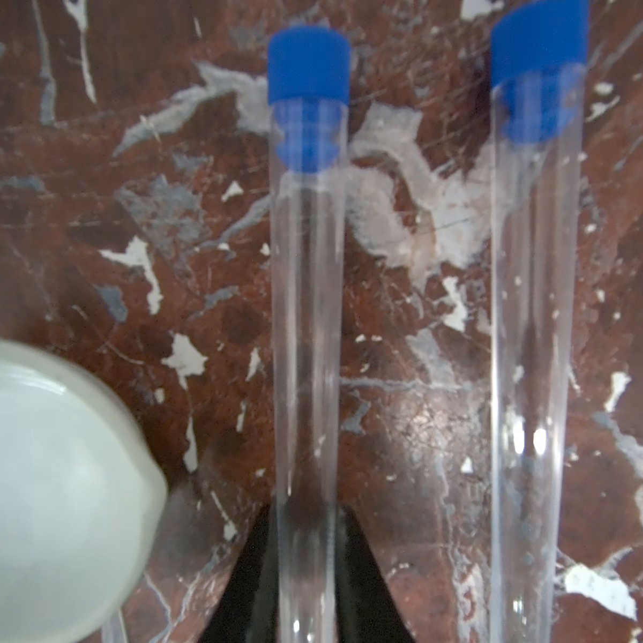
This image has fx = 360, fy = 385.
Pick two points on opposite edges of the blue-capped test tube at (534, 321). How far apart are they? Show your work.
Real size ≈ 1.9 cm
Opposite edges: (492, 321), (570, 321)
Apparent size = 570 - 492 = 78 px
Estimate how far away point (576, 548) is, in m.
0.101
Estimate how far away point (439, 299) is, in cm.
8.6
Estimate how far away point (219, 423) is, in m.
0.091
